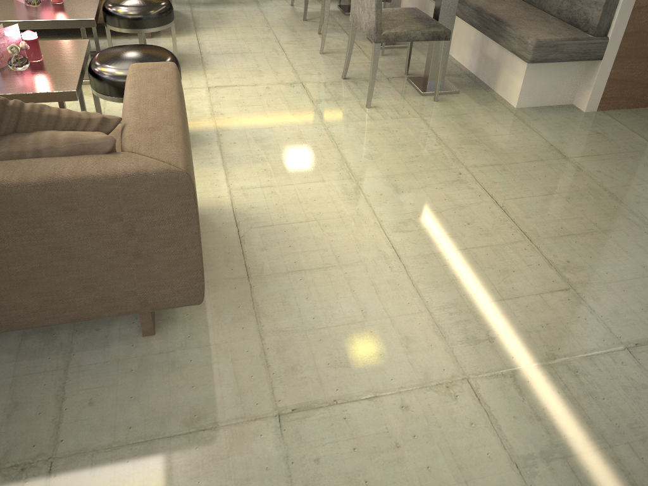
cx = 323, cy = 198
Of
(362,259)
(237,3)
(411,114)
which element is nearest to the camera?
(362,259)

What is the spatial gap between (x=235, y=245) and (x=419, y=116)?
154 cm

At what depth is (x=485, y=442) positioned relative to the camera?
154 centimetres

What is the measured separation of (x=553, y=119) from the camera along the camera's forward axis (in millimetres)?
3297

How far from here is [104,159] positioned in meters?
1.47

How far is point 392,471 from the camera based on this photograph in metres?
1.46

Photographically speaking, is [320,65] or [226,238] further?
[320,65]

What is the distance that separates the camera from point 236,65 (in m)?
3.76

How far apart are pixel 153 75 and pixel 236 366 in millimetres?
1027

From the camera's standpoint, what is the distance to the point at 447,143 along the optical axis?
9.77ft

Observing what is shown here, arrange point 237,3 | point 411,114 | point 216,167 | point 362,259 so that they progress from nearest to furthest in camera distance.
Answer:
point 362,259
point 216,167
point 411,114
point 237,3

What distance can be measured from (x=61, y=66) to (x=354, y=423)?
2.01m

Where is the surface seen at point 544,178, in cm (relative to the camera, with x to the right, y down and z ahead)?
(108, -10, 273)

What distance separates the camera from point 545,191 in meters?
2.63

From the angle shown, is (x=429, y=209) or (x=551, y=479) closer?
(x=551, y=479)

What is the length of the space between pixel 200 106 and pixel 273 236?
1.28 metres

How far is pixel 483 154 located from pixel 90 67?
6.45 feet

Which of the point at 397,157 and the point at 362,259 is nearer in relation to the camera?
the point at 362,259

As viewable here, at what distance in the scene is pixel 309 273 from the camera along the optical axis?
2.07m

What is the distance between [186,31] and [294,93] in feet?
4.52

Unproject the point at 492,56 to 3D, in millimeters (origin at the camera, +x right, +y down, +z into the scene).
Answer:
(1084, -918, 3609)

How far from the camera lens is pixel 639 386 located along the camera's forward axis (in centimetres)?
172

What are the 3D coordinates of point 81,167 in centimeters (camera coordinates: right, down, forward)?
(-62, -8, 143)
